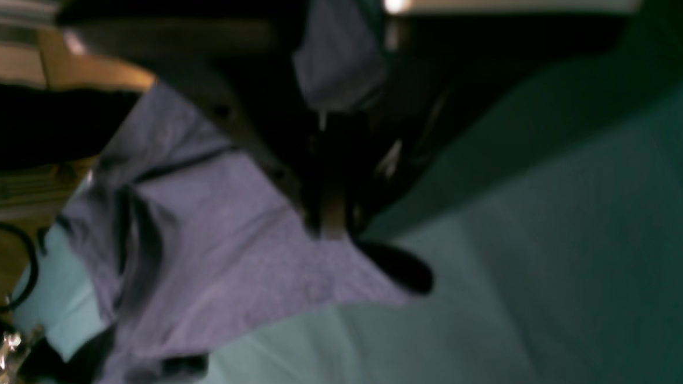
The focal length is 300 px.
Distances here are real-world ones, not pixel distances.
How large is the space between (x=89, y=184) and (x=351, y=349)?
47.0 centimetres

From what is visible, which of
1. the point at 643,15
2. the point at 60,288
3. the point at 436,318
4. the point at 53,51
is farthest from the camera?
the point at 53,51

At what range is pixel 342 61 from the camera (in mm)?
248

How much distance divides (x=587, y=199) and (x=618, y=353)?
0.093 m

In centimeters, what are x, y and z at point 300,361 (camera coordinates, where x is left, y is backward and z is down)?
(4.2, -31.8, 17.4)

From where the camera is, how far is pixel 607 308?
18.4cm

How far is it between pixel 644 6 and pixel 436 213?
0.163 metres

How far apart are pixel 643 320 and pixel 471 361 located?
0.106 m

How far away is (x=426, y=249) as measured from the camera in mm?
236

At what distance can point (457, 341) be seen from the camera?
232 millimetres

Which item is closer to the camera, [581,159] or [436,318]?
[581,159]

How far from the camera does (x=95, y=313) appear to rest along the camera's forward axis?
55.5 centimetres

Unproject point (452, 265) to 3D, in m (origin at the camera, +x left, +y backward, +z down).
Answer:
(-0.083, -0.227, 0.055)

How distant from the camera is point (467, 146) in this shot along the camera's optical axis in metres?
0.213

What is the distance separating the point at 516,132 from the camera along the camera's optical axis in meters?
0.199

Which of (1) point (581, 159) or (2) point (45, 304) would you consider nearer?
(1) point (581, 159)

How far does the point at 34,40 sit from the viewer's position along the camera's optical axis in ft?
8.771

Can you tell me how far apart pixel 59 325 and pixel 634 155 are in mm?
958

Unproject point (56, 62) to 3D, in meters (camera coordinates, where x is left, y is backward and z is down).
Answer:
(2.268, -2.472, -1.031)

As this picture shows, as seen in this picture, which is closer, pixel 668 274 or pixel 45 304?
pixel 668 274

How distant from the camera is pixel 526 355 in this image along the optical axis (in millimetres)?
210

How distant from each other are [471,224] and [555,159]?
0.063m

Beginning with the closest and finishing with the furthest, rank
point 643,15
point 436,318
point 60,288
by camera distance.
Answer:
point 643,15 → point 436,318 → point 60,288
